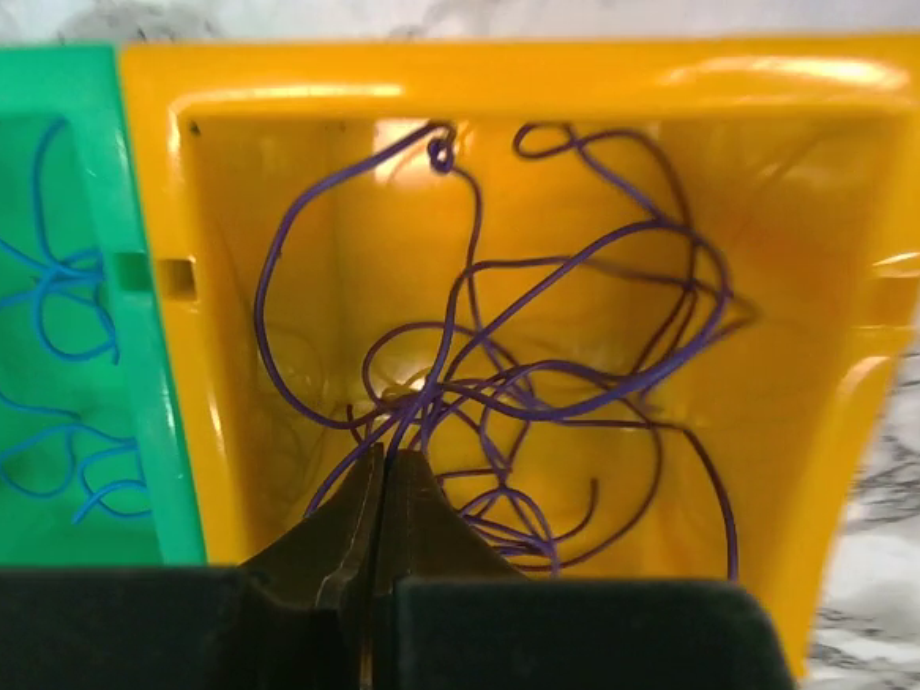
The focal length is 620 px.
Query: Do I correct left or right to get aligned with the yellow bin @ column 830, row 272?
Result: Right
